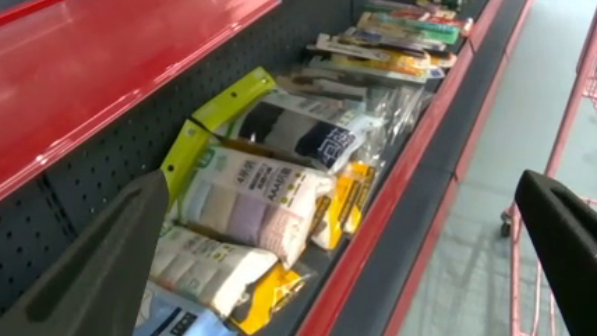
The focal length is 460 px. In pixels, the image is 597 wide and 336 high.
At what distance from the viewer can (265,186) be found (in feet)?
1.930

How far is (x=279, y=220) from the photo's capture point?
561 millimetres

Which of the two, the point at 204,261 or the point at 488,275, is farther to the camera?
the point at 488,275

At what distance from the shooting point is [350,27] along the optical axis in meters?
1.164

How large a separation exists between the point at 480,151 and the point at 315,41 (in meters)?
0.784

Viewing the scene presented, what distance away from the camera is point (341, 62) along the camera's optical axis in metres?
0.949

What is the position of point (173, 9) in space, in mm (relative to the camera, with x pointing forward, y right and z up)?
(181, -47, 59)

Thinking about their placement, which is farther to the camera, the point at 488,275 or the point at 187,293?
the point at 488,275

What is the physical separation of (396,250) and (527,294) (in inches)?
14.19

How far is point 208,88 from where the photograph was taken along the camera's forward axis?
2.498ft

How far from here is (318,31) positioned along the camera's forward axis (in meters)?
1.035

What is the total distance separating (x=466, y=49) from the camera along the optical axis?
3.430ft

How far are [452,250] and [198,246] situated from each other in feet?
2.824

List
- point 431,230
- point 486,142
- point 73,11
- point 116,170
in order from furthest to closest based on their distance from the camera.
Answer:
point 486,142
point 431,230
point 116,170
point 73,11

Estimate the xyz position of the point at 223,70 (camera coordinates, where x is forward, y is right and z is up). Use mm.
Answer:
(787, -122, 160)

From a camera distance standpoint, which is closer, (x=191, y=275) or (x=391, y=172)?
(x=191, y=275)

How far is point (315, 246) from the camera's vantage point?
1.956 ft

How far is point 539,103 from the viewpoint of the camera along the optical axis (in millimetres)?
1745

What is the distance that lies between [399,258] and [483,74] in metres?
0.878

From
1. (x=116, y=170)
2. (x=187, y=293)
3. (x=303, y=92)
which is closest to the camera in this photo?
(x=187, y=293)

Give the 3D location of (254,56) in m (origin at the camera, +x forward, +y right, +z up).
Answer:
(0.852, -0.077, 0.199)

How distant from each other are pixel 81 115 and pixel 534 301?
1196mm

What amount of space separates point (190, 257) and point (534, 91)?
5.561 ft
